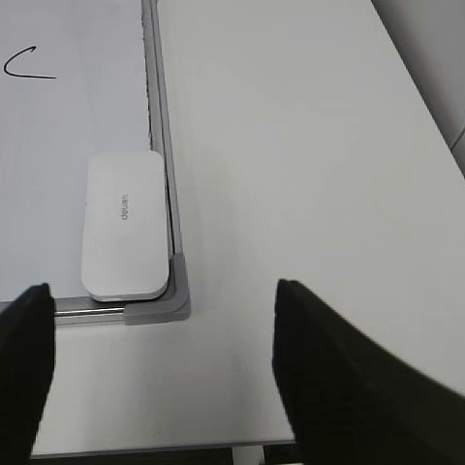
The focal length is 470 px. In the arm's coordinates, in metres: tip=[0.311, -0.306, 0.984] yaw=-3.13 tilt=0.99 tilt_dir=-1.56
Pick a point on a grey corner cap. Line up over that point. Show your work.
Grey corner cap: pixel (179, 295)
Going straight down, the gripper lands at: (155, 434)
Gap right in the image ≈ 0.017 m
Gap up in the image ≈ 0.084 m
Image right, in the arm's axes = (cos(yaw), sin(yaw)) = (cos(-3.13), sin(-3.13)) = (-1.000, -0.012)
Image up, in the arm's axes = (-sin(yaw), cos(yaw)) = (0.012, -1.000)
Move = gap right × image right + gap up × image up = 0.017 × (-1.000, -0.012) + 0.084 × (0.012, -1.000) = (-0.016, -0.084) m
New position = tip + move = (0.311, -0.306) + (-0.016, -0.084) = (0.295, -0.390) m
Distance to move = √((-0.016)² + (-0.084)²) = 0.086 m
Already lined up (within 0.02 m)? 0.086 ≥ 0.02, so no
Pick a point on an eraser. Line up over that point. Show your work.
Eraser: pixel (124, 226)
Going straight down, the gripper lands at: (155, 434)
Gap right in the image ≈ -0.023 m
Gap up in the image ≈ 0.139 m
Image right, in the arm's axes = (cos(yaw), sin(yaw)) = (cos(-3.13), sin(-3.13)) = (-1.000, -0.012)
Image up, in the arm's axes = (-sin(yaw), cos(yaw)) = (0.012, -1.000)
Move = gap right × image right + gap up × image up = -0.023 × (-1.000, -0.012) + 0.139 × (0.012, -1.000) = (0.025, -0.139) m
New position = tip + move = (0.311, -0.306) + (0.025, -0.139) = (0.336, -0.445) m
Distance to move = √(0.025² + (-0.139)²) = 0.141 m
Already lined up (within 0.02 m)? 0.141 ≥ 0.02, so no
